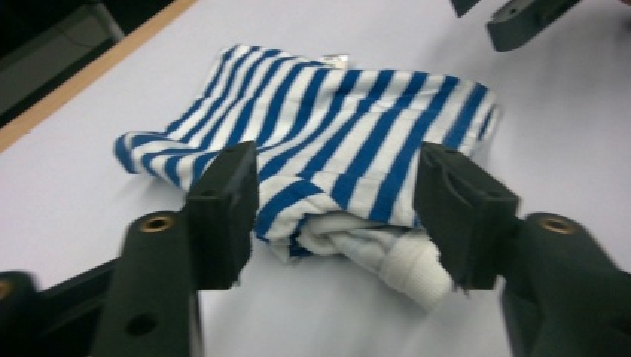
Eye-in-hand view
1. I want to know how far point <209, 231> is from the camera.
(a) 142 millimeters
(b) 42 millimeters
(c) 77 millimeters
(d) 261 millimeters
c
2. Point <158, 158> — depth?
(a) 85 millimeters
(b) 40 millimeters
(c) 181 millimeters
c
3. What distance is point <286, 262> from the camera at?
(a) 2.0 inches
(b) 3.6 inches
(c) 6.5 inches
c
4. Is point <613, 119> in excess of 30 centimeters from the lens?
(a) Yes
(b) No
b
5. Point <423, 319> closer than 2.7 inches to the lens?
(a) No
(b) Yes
a
